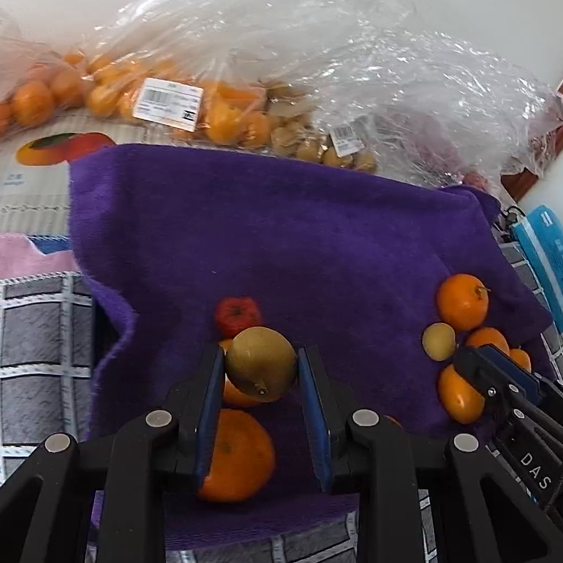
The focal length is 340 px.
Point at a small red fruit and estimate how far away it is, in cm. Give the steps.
Pixel: (237, 316)
Opposite edges: (215, 324), (258, 305)
Apparent size = sqrt((258 - 215)**2 + (324 - 305)**2) = 47 px
Real size ~ 2.3 cm
Depth = focal length * real size / apparent size = 340 * 2.3 / 47 = 16.6 cm
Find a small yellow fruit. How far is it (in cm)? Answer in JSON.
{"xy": [438, 340], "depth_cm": 20.1}
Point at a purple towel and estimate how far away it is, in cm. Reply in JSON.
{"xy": [293, 238], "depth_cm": 22.7}
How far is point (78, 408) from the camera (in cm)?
13.2
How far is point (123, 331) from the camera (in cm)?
12.5
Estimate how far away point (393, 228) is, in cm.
26.7
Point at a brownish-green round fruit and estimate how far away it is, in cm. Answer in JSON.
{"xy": [260, 371], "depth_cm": 11.0}
